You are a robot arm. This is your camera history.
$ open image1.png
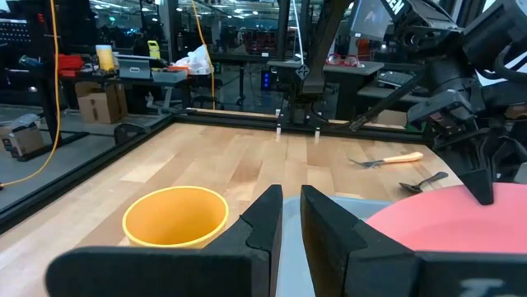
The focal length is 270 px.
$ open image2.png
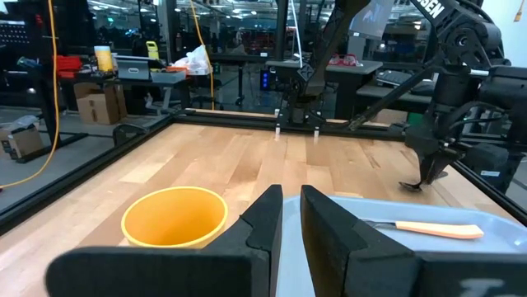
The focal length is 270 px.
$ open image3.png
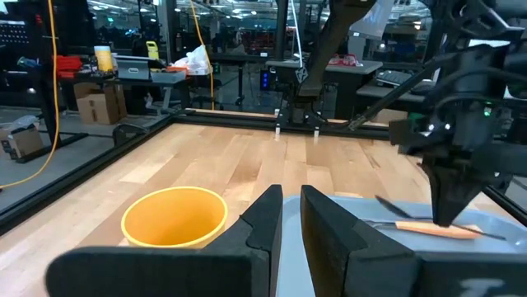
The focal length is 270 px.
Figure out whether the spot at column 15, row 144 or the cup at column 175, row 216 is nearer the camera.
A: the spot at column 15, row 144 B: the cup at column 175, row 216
B
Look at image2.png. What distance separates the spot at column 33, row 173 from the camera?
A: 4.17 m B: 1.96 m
B
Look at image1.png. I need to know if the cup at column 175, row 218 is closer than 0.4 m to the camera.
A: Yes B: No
A
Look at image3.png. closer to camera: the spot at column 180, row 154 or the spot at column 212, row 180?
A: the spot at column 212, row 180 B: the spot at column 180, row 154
A
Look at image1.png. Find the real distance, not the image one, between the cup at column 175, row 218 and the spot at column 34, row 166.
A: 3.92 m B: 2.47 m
B
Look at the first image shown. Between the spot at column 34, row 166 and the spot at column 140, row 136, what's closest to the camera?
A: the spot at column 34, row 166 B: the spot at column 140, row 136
B
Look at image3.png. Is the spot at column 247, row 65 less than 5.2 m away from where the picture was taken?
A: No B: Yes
B
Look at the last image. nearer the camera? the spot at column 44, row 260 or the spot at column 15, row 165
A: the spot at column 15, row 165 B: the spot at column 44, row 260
B
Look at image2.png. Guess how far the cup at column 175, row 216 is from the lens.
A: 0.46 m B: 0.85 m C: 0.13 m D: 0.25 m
D
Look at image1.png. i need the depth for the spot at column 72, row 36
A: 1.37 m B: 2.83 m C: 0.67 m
B
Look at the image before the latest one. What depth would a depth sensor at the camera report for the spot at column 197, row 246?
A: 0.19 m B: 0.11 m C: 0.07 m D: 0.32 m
A
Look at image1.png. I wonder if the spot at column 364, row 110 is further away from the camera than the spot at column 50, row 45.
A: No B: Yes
A
